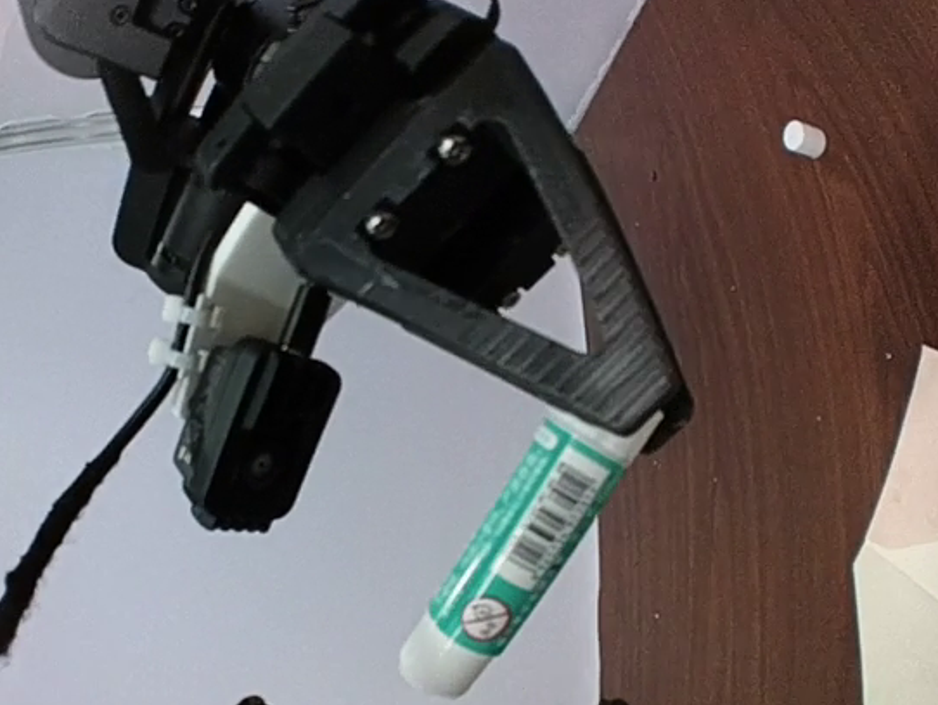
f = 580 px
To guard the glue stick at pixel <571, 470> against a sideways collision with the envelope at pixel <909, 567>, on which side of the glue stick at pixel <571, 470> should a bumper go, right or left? right
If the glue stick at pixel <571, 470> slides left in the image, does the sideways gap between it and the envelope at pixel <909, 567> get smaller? no
